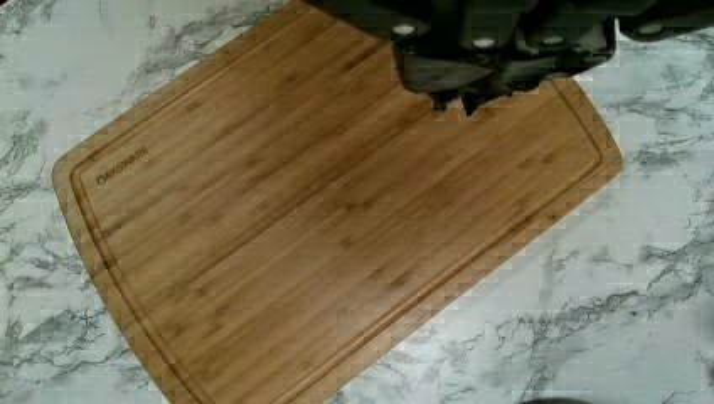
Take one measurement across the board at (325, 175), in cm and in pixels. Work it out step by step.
True span ≈ 29.4 cm
Edge pixels: (232, 40), (425, 319)
Span in pixels = √((425 - 232)² + (319 - 40)²) = 339 px
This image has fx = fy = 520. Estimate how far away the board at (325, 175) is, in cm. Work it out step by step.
Depth = focal length · true span / span in pixels = 520 · 29.4 / 339 = 45.1 cm
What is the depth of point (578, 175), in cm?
42.7
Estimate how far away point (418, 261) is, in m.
0.42
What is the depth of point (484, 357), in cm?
41.6
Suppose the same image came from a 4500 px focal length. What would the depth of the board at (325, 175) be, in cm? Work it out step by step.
Depth = focal length · true span / span in pixels = 4500 · 29.4 / 339 = 390.3 cm
